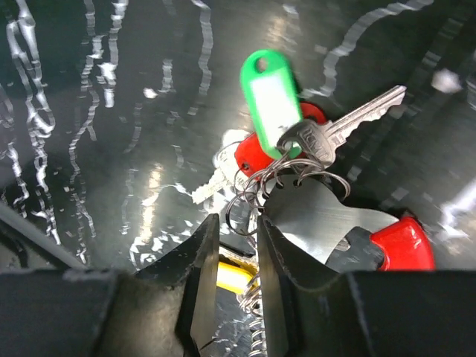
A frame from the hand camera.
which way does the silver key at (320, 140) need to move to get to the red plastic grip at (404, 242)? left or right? right
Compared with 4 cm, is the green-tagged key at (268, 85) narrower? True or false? true
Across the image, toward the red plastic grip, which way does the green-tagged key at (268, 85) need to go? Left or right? right
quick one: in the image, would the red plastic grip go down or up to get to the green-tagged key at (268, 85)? up
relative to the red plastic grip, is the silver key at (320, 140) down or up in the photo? up
